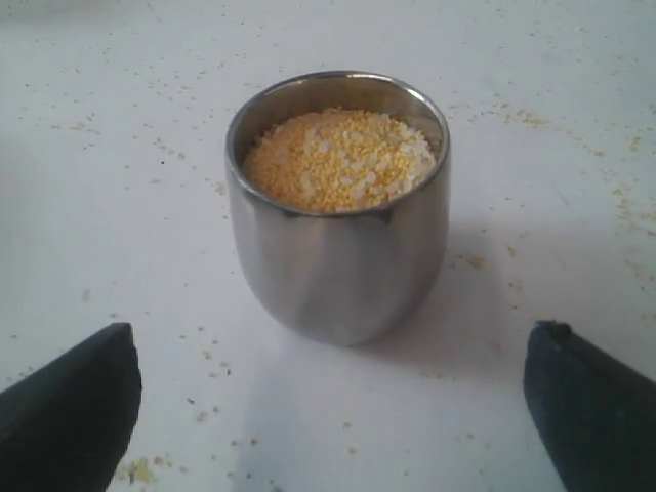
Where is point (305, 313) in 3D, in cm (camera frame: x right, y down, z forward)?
(-0.7, 2.8, 15.8)

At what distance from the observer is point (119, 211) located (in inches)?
9.50

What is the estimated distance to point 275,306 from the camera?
0.541 feet

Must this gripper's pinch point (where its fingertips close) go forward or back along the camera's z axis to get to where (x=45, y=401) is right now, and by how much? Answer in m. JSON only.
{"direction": "back", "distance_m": 0.036}

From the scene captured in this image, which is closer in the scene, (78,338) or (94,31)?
(78,338)

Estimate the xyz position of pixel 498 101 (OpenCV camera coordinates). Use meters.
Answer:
(0.097, -0.068, 0.286)

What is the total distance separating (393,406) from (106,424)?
0.323 ft

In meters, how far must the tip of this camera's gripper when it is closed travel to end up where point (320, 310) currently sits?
0.04

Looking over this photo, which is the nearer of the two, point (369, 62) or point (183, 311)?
point (183, 311)

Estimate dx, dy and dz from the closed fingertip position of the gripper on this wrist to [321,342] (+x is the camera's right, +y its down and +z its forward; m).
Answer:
(-0.004, 0.009, 0.054)

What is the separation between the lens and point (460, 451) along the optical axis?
161 millimetres

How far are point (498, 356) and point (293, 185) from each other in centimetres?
9.9

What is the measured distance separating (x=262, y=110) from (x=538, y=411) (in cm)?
11.7

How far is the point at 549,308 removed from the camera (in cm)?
19.5

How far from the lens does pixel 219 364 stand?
0.606ft

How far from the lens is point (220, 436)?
167 millimetres

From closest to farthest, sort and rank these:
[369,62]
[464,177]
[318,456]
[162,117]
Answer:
[318,456] < [464,177] < [162,117] < [369,62]

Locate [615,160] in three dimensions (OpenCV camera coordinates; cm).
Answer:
(14.2, -3.1, 25.2)

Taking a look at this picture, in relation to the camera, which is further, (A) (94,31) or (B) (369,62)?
(A) (94,31)

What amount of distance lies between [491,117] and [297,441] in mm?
197

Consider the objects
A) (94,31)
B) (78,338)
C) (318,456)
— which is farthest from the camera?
(94,31)

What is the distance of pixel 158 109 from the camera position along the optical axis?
0.980ft

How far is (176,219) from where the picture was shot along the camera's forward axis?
0.774 ft

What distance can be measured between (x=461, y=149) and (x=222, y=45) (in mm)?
187

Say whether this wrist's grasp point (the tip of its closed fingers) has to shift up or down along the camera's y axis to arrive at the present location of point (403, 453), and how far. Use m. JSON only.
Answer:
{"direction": "down", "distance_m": 0.041}

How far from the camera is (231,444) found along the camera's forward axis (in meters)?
0.17

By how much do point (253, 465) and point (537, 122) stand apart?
21.9cm
